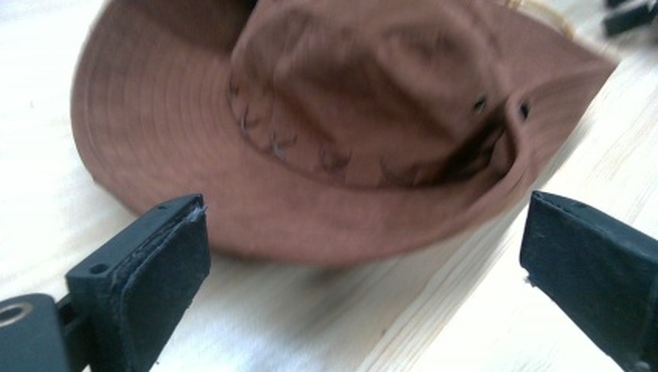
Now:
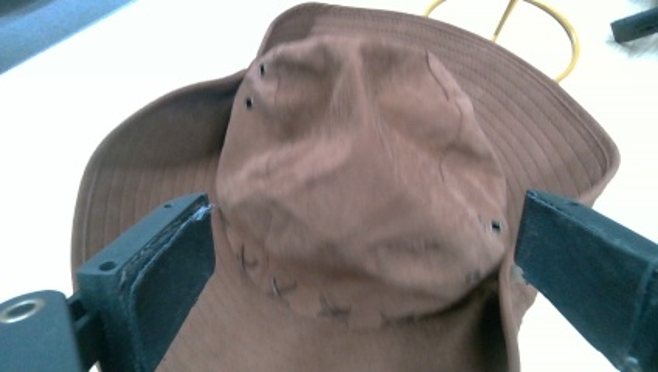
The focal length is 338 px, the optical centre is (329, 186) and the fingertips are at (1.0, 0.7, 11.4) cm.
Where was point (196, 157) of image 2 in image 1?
[216, 46]
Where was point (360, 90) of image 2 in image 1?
out of view
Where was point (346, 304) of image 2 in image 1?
[347, 152]
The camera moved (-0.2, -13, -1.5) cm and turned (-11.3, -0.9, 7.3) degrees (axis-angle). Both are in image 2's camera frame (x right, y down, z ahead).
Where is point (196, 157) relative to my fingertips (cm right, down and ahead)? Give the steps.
In image 1: (216, 46)
Lens distortion: small
Corrected for the turn = (216, 46) rotated by (11.3, 0.9, -7.3) degrees = (187, -21)
Disparity in y = -21 - 157 = -178 px
Pixels from centre = -21 - 186 = -207 px
Depth = (focal length · move down - pixels from centre · move ahead) / disparity = (338 · (-13) - (-207) · (-1.5)) / (-178) = (-4394 - 310.5) / (-178) = -4704.5 / (-178) = 26.4 cm
Right of the camera = (x - centre x) · depth / focal length = (196 - 329) · 26.4 / 338 = -10.4 cm
Down from the camera = (y - centre y) · depth / focal length = (157 - 186) · 26.4 / 338 = -2.3 cm
From the fingertips = (right, down, depth) - fingertips = (-10.4, -2.3, 26.4) - (1.0, 0.7, 11.4) = (-11.4, -3.0, 15.0) cm
If I closed now, would that point be between the fingertips? no
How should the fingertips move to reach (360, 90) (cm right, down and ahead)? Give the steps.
In image 1: out of view, so can't triangulate
Depth by eye ≈ 16.6 cm
Right of the camera = (x - centre x) · depth / focal length = (360 - 329) · 16.6 / 338 = 1.5 cm
Down from the camera = (y - centre y) · depth / focal length = (90 - 186) · 16.6 / 338 = -4.7 cm
From the fingertips = (right, down, depth) - fingertips = (1.5, -4.7, 16.6) - (1.0, 0.7, 11.4) = (0.5, -5.4, 5.2) cm
If I closed now, would that point be between the fingertips? no
